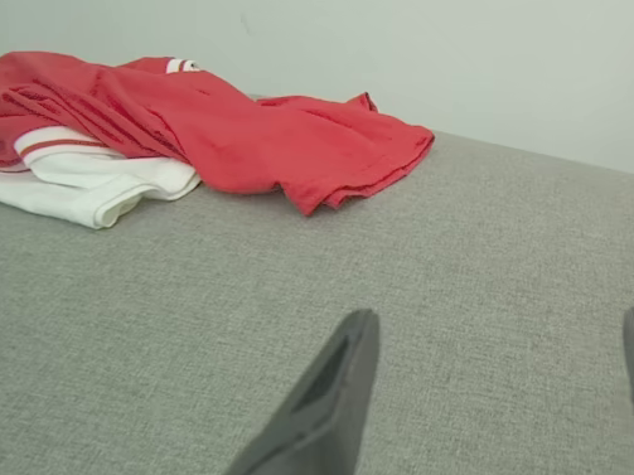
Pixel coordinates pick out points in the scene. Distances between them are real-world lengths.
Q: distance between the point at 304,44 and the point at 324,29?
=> 1.2 inches
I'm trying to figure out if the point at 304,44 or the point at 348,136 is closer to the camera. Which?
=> The point at 348,136
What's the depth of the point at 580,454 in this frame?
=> 8.5 inches
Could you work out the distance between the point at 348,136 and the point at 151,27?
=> 17.5 inches
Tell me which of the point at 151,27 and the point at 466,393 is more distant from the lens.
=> The point at 151,27
